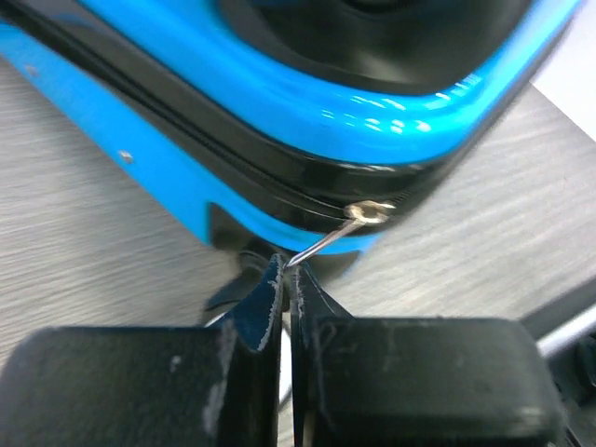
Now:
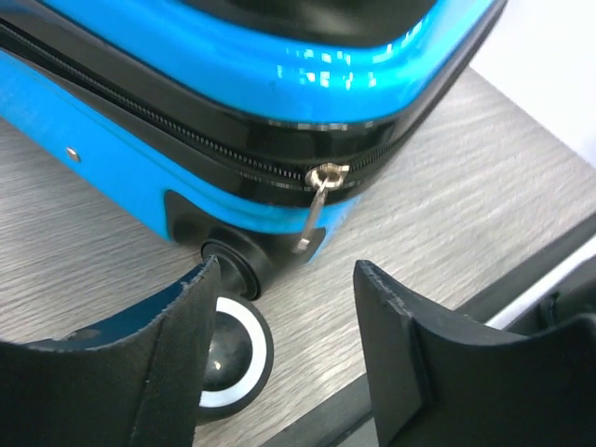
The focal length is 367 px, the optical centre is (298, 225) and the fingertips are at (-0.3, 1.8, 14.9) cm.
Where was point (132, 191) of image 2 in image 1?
[178, 198]
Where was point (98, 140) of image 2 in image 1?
[152, 149]
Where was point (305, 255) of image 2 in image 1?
[337, 271]
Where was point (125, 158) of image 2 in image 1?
[175, 169]
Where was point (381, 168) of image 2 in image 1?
[421, 202]
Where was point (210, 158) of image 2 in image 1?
[257, 184]
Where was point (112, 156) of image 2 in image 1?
[163, 165]
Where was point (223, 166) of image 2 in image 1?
[267, 191]
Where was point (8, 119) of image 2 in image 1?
[68, 115]
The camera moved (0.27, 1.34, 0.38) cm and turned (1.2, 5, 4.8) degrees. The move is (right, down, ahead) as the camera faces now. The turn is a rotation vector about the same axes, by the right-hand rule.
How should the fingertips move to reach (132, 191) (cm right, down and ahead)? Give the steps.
Match in image 1: (178, 198)
Lens distortion: small
Corrected for the turn = (178, 198) rotated by (-1.2, -5, -4.8) degrees = (140, 217)
Shift in y = 217 − 191 = 26 px
Pixels from centre = 217 − 225 = -8 px
Depth = (focal length × move down − pixels from centre × move ahead) / shift = (367 × 1.34 − (-8) × 0.38) / 26 = (491.78 − (-3.04)) / 26 = 494.82 / 26 = 19.0 cm
Right of the camera = (x − centre x) × depth / focal length = (132 − 298) × 19.0 / 367 = -8.6 cm
Down from the camera = (y − centre y) × depth / focal length = (191 − 225) × 19.0 / 367 = -1.8 cm
From the fingertips = (right, down, depth) − fingertips = (-8.6, -1.8, 19.0) − (-0.3, 1.8, 14.9) = (-8.3, -3.6, 4.1) cm
Is that point where the fingertips would close? no
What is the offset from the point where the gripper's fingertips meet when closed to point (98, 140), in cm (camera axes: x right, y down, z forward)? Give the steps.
Match in image 1: (152, 149)
Lens distortion: small
Corrected for the turn = (152, 149) rotated by (-1.2, -5, -4.8) degrees = (108, 168)
Shift in y = 168 − 140 = 28 px
Pixels from centre = 168 − 225 = -57 px
Depth = (focal length × move down − pixels from centre × move ahead) / shift = (367 × 1.34 − (-57) × 0.38) / 28 = (491.78 − (-21.66)) / 28 = 513.44 / 28 = 18.3 cm
Right of the camera ≈ -10.1 cm
Down from the camera ≈ -4.3 cm
From the fingertips = (right, down, depth) − fingertips = (-10.1, -4.3, 18.3) − (-0.3, 1.8, 14.9) = (-9.8, -6.1, 3.4) cm
Is that point where the fingertips would close? no
